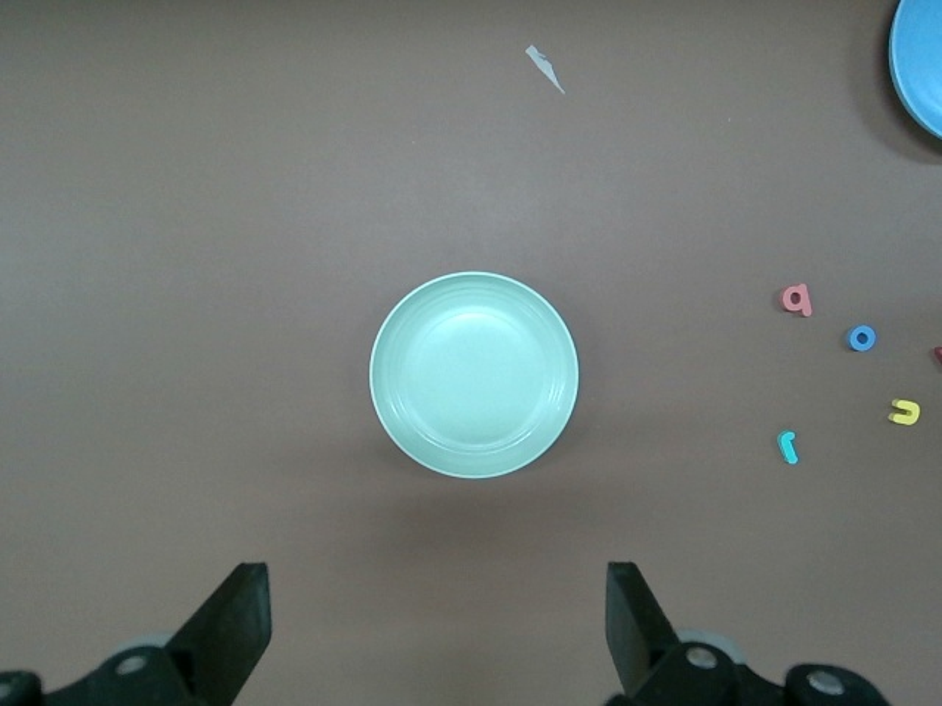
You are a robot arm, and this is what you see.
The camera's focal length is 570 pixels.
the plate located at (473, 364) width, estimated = 19.6 cm
